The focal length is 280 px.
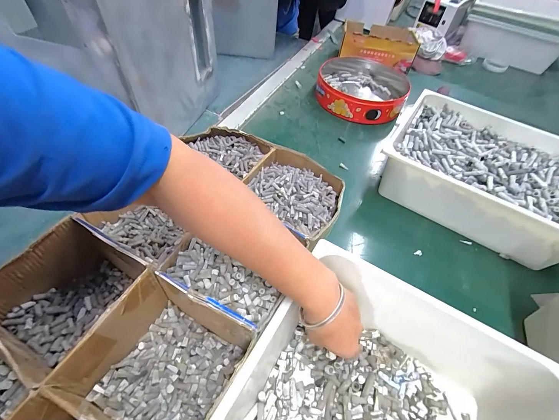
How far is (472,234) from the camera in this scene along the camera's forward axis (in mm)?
493

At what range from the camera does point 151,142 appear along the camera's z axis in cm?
20.8

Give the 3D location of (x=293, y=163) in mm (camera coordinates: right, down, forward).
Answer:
(22, -74, 444)

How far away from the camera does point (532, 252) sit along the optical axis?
0.456 meters

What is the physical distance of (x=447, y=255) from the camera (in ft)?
1.569

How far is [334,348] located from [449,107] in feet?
1.811

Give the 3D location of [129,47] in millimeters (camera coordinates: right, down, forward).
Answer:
(-223, -241, 413)

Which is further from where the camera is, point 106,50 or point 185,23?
point 185,23

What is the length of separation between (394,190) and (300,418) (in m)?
0.405

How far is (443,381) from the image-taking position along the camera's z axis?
1.162 feet

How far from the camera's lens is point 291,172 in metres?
0.422

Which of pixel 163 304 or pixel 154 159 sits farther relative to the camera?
pixel 163 304

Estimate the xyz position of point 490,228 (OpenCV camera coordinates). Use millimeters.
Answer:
(354, 31, 464)

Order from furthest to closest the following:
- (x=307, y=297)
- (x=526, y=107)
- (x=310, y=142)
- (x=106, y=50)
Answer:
(x=526, y=107)
(x=310, y=142)
(x=106, y=50)
(x=307, y=297)

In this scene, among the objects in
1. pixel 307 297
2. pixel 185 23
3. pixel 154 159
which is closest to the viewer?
pixel 154 159

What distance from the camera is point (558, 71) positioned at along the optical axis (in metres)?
0.920

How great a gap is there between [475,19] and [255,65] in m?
0.712

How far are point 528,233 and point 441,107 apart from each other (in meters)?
0.301

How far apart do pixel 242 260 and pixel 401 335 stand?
0.243m

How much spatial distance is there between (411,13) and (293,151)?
3.868 ft

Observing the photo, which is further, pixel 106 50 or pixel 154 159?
pixel 106 50

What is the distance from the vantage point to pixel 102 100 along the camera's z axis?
194 millimetres

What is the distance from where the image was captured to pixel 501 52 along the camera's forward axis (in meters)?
0.961
